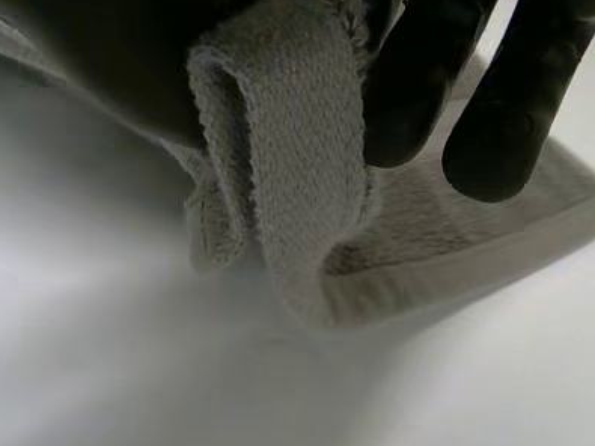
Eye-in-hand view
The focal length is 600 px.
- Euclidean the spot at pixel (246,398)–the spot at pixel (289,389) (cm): 1.5
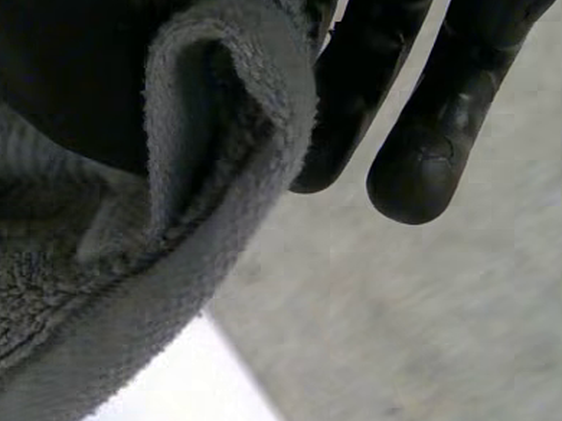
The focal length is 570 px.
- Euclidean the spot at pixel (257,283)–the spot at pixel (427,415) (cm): 21.7
